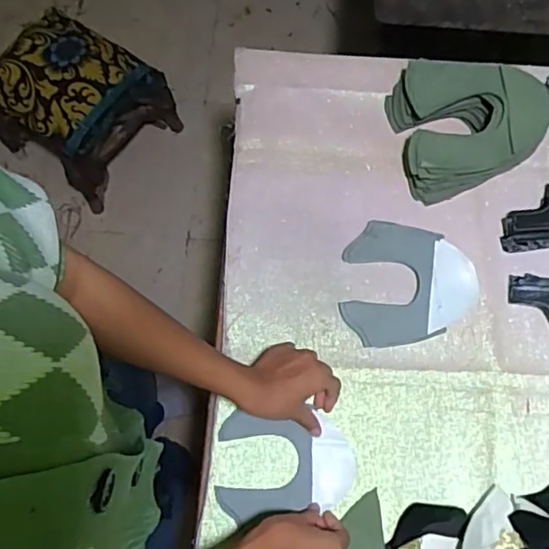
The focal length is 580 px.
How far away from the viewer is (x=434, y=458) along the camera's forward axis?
0.655 m

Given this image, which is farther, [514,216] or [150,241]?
[150,241]

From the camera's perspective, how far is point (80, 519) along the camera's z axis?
0.288 metres

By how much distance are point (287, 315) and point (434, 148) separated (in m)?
0.276

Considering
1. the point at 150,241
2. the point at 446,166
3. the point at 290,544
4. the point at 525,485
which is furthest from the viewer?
the point at 150,241

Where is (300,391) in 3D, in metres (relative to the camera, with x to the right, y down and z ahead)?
(0.027, 0.122, 0.608)

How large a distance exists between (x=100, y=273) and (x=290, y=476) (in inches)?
13.17

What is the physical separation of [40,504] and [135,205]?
141.1cm

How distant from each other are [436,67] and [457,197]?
17.3 centimetres

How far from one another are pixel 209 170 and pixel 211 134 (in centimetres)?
11.2

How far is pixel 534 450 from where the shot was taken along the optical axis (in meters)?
0.655

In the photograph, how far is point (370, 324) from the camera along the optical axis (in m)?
0.702

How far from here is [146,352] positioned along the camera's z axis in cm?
50.7

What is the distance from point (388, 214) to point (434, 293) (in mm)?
117

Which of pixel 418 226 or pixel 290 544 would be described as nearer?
pixel 290 544

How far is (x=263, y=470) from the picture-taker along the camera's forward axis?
65.7 cm

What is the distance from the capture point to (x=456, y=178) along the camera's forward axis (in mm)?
730

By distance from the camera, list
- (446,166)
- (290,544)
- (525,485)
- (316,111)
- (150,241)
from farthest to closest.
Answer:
(150,241) > (316,111) > (446,166) > (525,485) > (290,544)

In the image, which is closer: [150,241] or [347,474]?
[347,474]

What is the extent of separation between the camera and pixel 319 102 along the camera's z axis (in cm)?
80.5

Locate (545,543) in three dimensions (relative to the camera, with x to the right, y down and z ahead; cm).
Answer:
(27.9, 27.7, 59.1)

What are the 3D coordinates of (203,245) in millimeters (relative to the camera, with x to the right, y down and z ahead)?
(-188, -78, 1563)

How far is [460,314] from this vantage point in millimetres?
696
